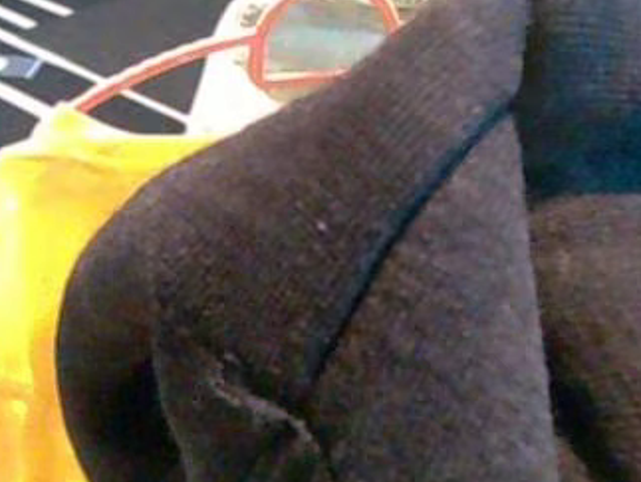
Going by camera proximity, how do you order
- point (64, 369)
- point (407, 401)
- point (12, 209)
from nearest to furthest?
point (407, 401), point (64, 369), point (12, 209)

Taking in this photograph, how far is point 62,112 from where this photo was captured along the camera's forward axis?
0.395 m

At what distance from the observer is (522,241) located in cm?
6.6

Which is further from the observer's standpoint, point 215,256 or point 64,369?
point 64,369

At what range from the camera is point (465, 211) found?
0.064 m

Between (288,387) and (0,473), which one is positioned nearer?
(288,387)

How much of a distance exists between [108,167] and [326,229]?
371 millimetres

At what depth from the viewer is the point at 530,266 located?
2.60 inches

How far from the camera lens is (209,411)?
0.070 m

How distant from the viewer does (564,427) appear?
71 mm

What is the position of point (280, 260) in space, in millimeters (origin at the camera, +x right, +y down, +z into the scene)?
(-3, 2, 67)

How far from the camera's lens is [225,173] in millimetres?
73

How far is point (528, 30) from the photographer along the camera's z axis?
0.073 meters

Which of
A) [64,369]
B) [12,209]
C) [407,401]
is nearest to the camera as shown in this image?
[407,401]

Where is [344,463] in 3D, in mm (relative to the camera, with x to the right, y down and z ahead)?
(2, 18, 65)

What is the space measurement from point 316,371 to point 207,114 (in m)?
0.491

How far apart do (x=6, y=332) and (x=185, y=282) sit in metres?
0.392

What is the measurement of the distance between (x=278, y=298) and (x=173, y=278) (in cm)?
1.0

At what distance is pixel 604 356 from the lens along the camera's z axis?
0.074 meters

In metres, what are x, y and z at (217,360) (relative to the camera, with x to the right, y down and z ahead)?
(-0.009, 0.010, 0.069)

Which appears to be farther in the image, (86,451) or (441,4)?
(86,451)
